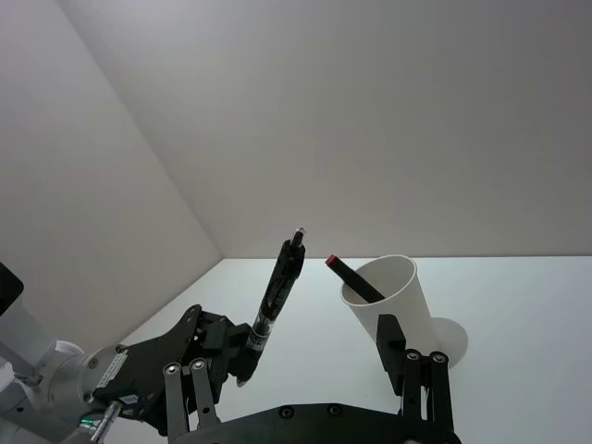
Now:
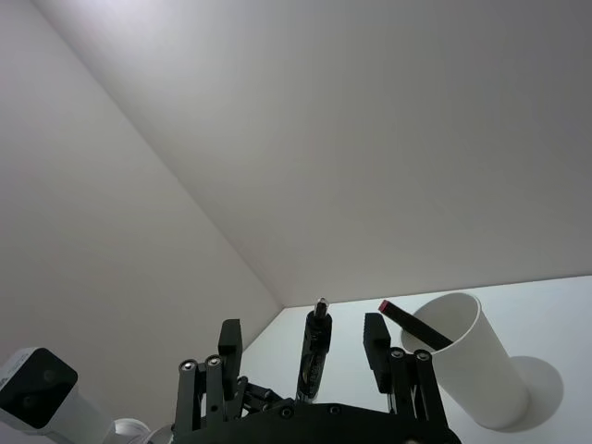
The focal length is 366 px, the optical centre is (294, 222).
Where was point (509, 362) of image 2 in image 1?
[431, 320]
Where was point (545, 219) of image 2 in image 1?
[479, 202]
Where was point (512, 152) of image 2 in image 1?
[465, 136]
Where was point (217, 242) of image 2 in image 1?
[164, 184]
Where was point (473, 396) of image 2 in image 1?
hidden
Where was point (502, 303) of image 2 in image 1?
[429, 272]
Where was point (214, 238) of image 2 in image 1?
[160, 178]
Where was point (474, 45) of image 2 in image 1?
[452, 28]
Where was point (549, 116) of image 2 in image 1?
[502, 109]
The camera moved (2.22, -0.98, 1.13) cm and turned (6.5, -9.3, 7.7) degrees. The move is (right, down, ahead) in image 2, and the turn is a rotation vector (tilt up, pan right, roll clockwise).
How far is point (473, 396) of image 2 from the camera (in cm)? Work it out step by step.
In image 1: hidden, so can't triangulate
Depth by eye ≈ 33.8 cm
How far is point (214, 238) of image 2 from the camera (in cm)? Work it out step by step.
In image 1: (160, 178)
Lens distortion: small
Without the rotation = (160, 178) rotated by (-6.5, 9.3, -7.7) degrees = (223, 234)
Parallax in x = 223 - 214 = 9 px, too small to triangulate
Depth by eye ≈ 101.9 cm
